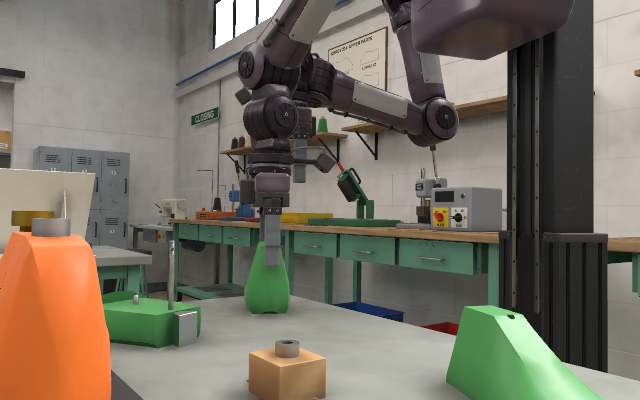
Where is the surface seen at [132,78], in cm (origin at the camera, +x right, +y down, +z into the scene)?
(-212.2, -137.5, 594.2)

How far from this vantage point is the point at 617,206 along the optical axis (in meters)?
2.199

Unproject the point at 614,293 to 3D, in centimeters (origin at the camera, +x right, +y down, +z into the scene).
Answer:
(123.3, 39.2, 219.9)

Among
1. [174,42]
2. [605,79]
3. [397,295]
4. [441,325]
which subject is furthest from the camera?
[174,42]

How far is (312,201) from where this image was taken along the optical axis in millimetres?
3981

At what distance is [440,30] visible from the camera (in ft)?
3.002

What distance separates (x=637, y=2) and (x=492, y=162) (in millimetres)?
923

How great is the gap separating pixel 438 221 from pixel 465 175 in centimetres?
64.4

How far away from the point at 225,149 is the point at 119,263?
361.6cm

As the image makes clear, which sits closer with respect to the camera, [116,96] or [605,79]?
[605,79]

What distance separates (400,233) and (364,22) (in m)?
1.858

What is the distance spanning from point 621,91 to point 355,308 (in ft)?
5.904

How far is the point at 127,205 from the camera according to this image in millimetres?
5463

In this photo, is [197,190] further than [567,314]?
Yes

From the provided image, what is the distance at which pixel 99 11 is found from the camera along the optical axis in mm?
5740

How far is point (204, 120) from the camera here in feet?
18.148

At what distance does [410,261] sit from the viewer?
2.249 metres

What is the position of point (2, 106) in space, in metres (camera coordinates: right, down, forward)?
(-4.908, -1.445, 8.117)

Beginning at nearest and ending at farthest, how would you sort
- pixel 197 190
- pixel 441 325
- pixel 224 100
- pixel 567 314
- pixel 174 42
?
1. pixel 567 314
2. pixel 441 325
3. pixel 224 100
4. pixel 197 190
5. pixel 174 42

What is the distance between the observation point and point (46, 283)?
0.862ft

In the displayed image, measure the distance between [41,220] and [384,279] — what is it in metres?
3.121

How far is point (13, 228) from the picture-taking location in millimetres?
1649

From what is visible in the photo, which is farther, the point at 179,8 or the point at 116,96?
the point at 179,8
